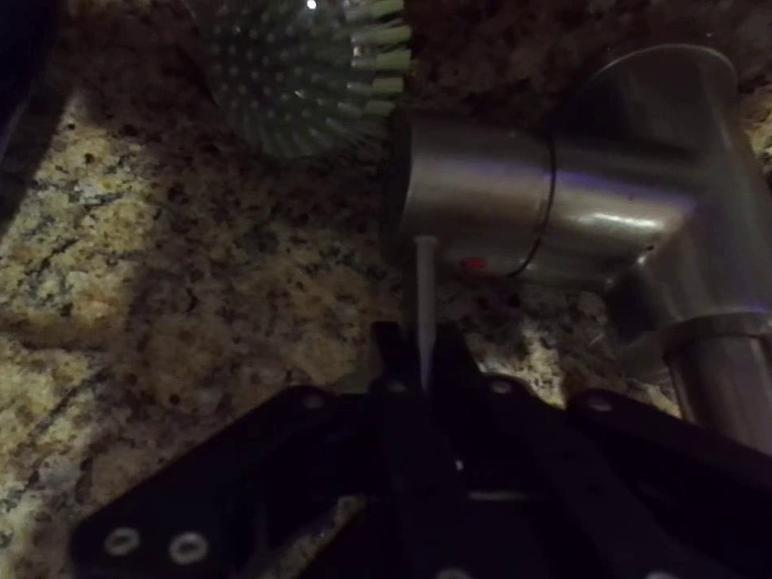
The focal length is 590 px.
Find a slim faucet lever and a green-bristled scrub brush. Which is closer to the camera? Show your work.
Slim faucet lever: at (426, 293), depth ≈ 15.7 cm
Green-bristled scrub brush: at (296, 88), depth ≈ 17.9 cm
Depths: 15.7 < 17.9
Answer: slim faucet lever
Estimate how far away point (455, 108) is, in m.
0.231
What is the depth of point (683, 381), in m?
0.162
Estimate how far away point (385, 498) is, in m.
0.091
